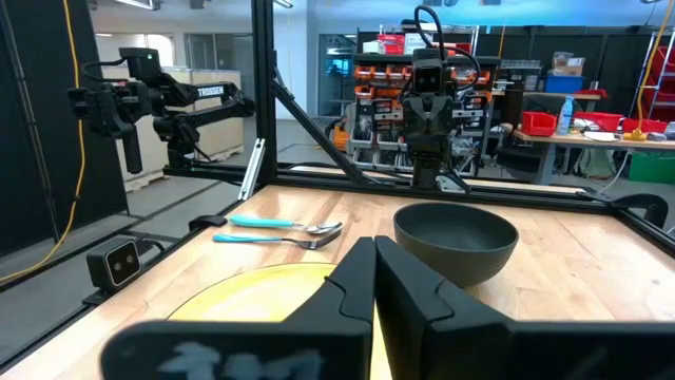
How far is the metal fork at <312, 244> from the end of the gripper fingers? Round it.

The distance separating the metal fork at <312, 244> from the fingertips is 42 centimetres.

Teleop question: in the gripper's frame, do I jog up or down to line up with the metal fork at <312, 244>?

For pointing at the metal fork at <312, 244>, the required vertical shift in the tool frame is down.

